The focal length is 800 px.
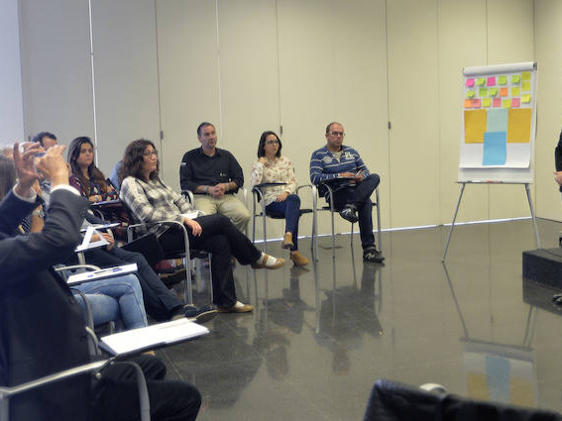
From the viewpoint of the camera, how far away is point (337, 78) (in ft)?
29.5

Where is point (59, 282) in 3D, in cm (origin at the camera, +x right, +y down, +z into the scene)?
(-69, 23, 253)

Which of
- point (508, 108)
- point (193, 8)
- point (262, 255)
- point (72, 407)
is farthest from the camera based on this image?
point (193, 8)

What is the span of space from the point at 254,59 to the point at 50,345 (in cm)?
663

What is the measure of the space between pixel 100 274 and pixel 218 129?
5418 millimetres

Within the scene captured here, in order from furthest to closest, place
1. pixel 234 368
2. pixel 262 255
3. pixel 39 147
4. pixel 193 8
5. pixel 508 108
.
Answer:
pixel 193 8 > pixel 508 108 > pixel 262 255 > pixel 234 368 > pixel 39 147

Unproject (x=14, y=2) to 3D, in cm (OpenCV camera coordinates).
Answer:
(-251, -196, 769)

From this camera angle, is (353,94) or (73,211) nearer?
(73,211)

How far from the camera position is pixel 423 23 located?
363 inches

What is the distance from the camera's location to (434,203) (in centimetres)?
944

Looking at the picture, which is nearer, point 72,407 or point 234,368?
point 72,407

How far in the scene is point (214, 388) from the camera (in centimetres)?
400

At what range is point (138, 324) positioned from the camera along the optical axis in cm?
420

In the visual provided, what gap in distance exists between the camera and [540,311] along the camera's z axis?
5.20m

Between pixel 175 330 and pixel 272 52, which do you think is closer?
pixel 175 330

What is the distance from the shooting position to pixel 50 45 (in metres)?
8.04

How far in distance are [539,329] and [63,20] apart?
5605mm

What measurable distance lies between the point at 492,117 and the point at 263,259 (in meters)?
2.87

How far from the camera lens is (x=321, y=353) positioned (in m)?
4.52

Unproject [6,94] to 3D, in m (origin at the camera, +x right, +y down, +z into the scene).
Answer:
(-2.60, -1.10, 7.72)

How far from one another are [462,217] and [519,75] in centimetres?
272

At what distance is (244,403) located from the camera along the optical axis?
378 cm

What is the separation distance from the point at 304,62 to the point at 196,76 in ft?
4.00
